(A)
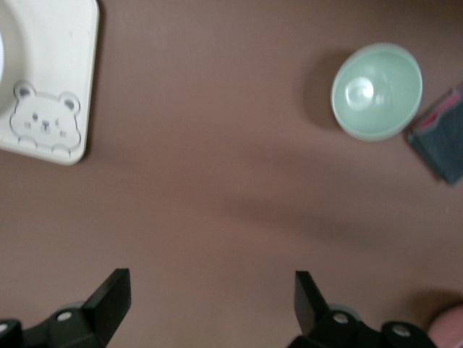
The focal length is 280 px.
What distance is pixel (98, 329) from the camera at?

Looks like 115 millimeters.

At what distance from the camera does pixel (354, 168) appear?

I'd say 458 millimeters.

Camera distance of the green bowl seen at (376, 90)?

The depth is 409 millimeters.

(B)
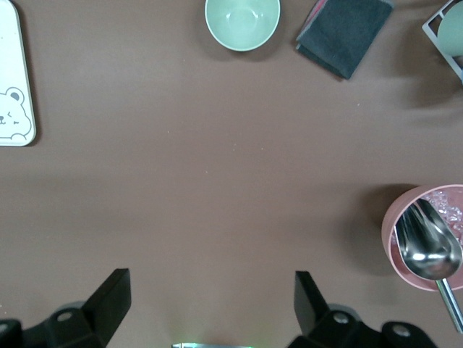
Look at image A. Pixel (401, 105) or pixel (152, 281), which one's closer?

Looks like pixel (401, 105).

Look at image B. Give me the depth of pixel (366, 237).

Its depth is about 564 millimeters.

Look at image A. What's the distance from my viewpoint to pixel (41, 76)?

It's about 427 millimeters away.

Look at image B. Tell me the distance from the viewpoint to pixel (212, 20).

It's 463 millimeters away.

